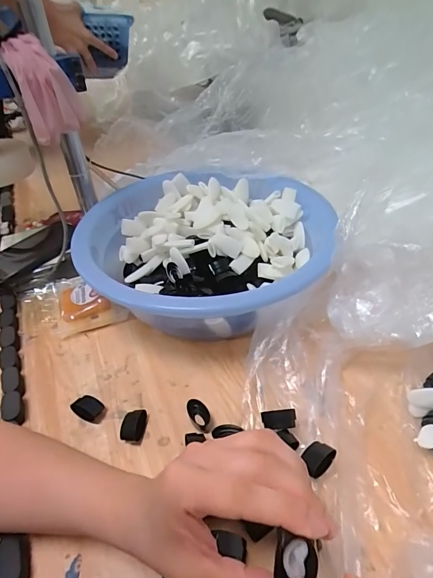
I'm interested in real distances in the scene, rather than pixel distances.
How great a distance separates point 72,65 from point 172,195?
219 millimetres

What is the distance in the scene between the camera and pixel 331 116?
2.248 feet

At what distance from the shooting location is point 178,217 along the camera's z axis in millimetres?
574

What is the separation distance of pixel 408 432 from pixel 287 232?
308 mm

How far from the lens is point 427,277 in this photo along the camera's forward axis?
1.251ft

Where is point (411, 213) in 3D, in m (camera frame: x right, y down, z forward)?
(0.308, -0.119, 0.572)

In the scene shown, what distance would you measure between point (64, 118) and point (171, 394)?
36.3 centimetres

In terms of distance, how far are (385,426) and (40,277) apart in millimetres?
507

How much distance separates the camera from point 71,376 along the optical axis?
44.0 cm

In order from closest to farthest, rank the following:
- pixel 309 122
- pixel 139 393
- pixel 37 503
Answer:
pixel 37 503 < pixel 139 393 < pixel 309 122

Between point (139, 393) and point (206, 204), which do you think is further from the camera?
point (206, 204)

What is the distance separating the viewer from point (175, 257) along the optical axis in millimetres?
525

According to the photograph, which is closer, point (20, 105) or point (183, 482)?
point (183, 482)

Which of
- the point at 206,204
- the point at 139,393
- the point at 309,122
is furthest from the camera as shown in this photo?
the point at 309,122

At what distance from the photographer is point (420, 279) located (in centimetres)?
39.0

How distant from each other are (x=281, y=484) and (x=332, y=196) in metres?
0.492

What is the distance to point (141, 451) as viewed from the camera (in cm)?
37.0

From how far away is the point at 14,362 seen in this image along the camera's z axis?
0.444 meters

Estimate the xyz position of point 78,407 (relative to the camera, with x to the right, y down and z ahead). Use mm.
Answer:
(-149, 128, 392)

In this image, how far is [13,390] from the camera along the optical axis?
40.9 centimetres

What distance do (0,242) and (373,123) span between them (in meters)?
0.627

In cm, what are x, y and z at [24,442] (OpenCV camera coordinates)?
(-16.1, 12.9, 30.5)

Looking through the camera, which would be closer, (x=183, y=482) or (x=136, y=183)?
(x=183, y=482)
